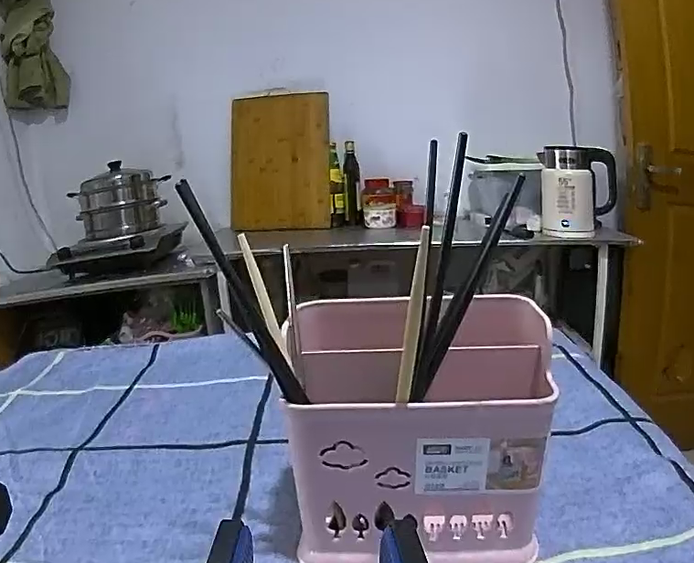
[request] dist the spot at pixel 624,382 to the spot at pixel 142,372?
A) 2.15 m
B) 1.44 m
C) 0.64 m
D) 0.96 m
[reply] B)
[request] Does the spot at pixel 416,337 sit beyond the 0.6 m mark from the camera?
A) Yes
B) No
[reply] B)
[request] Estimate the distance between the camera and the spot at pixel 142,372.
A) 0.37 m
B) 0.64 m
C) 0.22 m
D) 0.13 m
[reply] B)
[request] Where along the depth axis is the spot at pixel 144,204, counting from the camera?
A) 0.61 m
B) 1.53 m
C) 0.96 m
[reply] B)
